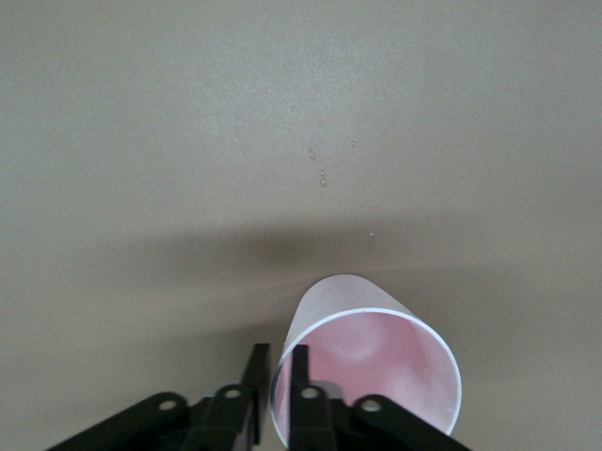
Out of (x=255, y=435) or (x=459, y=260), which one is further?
(x=459, y=260)

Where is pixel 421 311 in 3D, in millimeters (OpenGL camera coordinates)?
(73, -50, -224)

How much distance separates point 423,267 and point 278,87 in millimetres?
133

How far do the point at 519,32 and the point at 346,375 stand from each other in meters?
0.213

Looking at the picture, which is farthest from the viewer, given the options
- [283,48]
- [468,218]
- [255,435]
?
[468,218]

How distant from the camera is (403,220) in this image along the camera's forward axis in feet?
0.698

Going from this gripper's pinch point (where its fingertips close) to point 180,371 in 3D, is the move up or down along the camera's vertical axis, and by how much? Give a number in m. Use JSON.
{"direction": "down", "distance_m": 0.026}

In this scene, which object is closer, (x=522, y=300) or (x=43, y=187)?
(x=43, y=187)

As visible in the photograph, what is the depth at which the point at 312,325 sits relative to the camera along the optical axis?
0.143m

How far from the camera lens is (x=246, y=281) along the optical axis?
0.710 ft

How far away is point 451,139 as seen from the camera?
0.205 meters

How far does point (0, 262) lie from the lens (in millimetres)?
210

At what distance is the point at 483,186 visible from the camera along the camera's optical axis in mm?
211

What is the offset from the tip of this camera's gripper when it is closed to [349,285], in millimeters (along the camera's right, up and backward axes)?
(34, 33, -29)

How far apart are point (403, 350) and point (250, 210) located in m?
0.117

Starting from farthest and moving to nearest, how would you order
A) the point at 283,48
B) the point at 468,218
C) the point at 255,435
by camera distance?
1. the point at 468,218
2. the point at 283,48
3. the point at 255,435

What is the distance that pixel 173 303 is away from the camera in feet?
0.714

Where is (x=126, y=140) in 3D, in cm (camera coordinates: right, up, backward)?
(-9.8, 4.9, -20.0)

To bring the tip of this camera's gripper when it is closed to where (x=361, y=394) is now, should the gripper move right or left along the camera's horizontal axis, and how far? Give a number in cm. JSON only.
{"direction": "right", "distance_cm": 4.1}

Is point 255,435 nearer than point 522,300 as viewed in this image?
Yes

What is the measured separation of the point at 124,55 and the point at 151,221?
0.089m

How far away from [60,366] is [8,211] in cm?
9.8

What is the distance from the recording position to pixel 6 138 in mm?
197

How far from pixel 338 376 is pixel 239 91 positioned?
169 mm

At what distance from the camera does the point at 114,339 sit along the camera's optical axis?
0.221 meters

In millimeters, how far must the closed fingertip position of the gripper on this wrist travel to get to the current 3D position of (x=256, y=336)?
62

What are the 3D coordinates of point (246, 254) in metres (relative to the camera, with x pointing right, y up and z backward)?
(-0.033, -0.014, -0.213)
